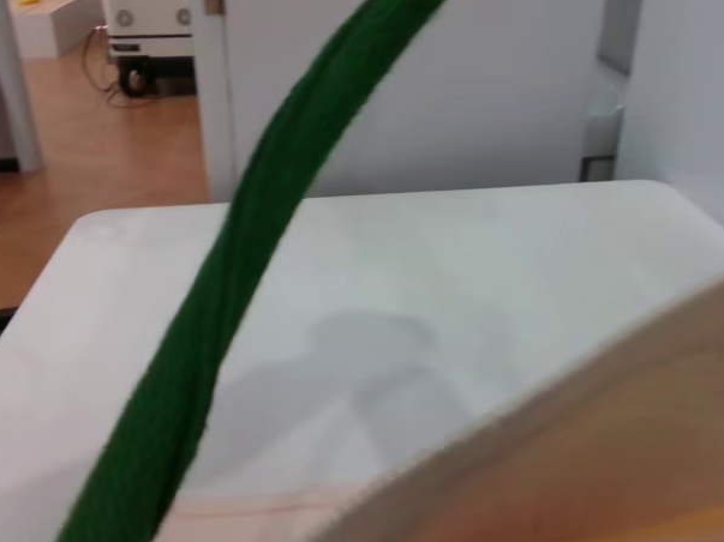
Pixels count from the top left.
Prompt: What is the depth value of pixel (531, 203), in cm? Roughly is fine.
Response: ~68 cm

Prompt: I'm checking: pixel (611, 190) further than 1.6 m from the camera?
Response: nope

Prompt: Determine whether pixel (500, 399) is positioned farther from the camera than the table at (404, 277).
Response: nope

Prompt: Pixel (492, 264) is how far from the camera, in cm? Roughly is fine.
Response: ~58 cm

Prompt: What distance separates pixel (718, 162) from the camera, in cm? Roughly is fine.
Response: ~63 cm

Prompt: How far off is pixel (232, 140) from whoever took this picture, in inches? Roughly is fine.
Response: ~27 in

